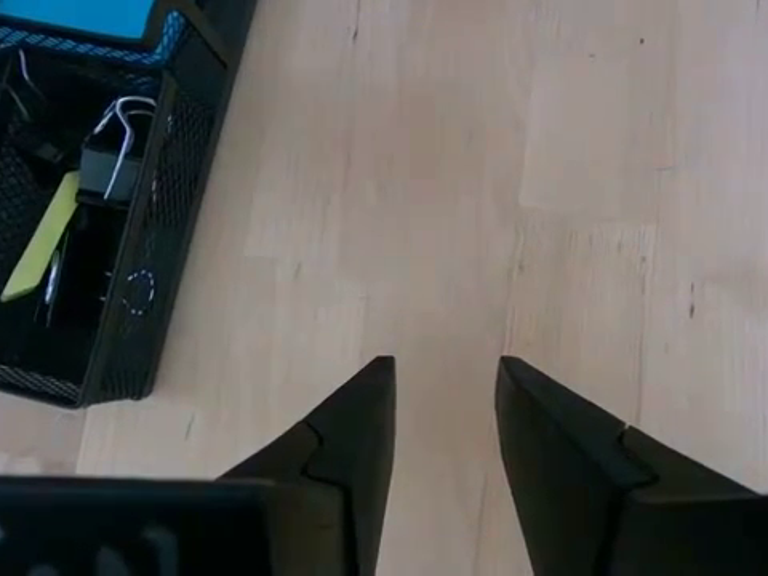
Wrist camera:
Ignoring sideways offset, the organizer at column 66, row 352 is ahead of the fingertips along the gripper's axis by 6.7 centimeters.
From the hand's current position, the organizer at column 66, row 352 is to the left.
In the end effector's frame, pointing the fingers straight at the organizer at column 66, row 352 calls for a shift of 12.5 centimeters left and 2.6 centimeters down.
